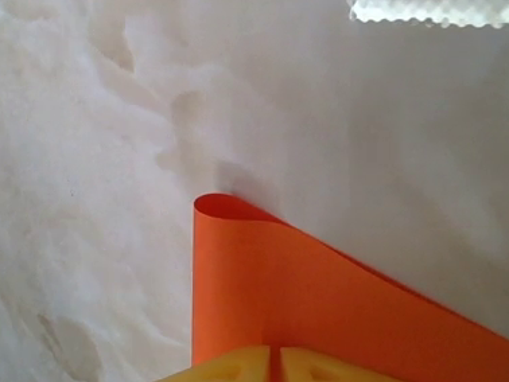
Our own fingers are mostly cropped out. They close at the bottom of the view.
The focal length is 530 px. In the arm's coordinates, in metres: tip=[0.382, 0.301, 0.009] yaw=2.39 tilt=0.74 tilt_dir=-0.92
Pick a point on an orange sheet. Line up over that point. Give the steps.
Orange sheet: pixel (271, 285)
Where the gripper would land: (287, 364)
Gap right in the picture ≈ -0.002 m
Gap up in the picture ≈ 0.016 m
Picture right, in the arm's axes = (cos(yaw), sin(yaw)) = (cos(2.39), sin(2.39)) = (-0.731, 0.683)
Picture up, in the arm's axes = (-sin(yaw), cos(yaw)) = (-0.683, -0.731)
Move = gap right × picture right + gap up × picture up = -0.002 × (-0.731, 0.683) + 0.016 × (-0.683, -0.731) = (-0.009, -0.013) m
Goal = tip + move = (0.382, 0.301) + (-0.009, -0.013) = (0.373, 0.288) m
Length of the move = √((-0.009)² + (-0.013)²) = 0.016 m
Lined up before moving (within 0.02 m)? 0.016 < 0.02, so yes
